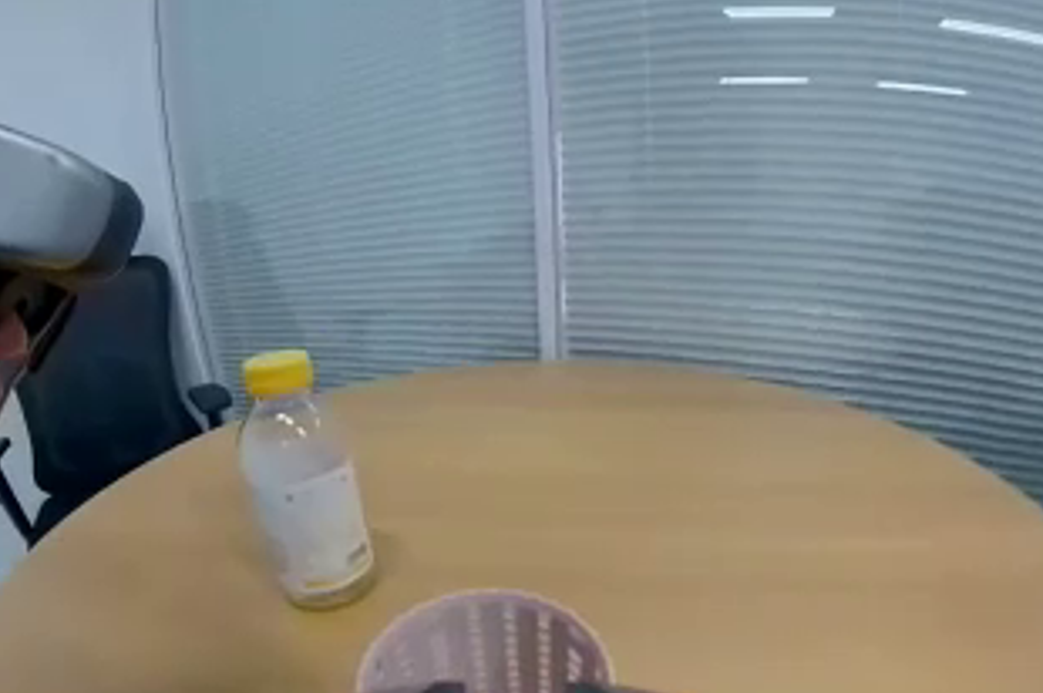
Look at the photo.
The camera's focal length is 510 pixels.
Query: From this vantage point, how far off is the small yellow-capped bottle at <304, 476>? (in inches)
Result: 11.8 inches
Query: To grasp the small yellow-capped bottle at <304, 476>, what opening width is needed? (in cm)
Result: 6.6 centimetres
